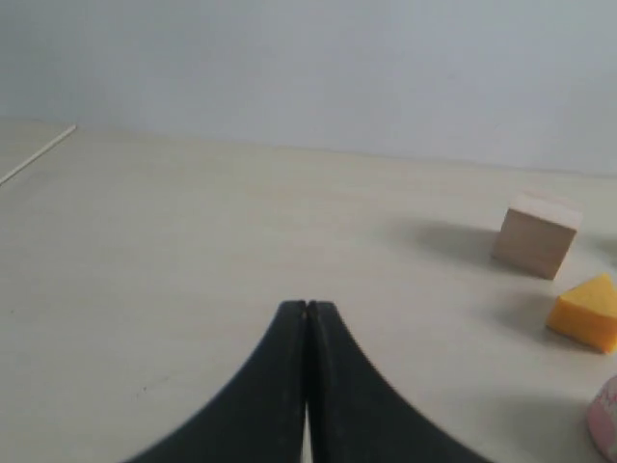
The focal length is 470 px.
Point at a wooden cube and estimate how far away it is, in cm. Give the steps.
Position in the image: (541, 226)
Edge pixels: (522, 268), (552, 198)
Apparent size = sqrt((552 - 522)**2 + (268 - 198)**2) = 76 px
Actual size ~ 7.4 cm
Distance from the camera = focal length * actual size / apparent size = 470 * 7.4 / 76 = 45.8 cm
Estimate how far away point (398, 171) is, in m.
0.643
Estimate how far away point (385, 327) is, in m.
0.386
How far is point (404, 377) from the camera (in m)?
0.343
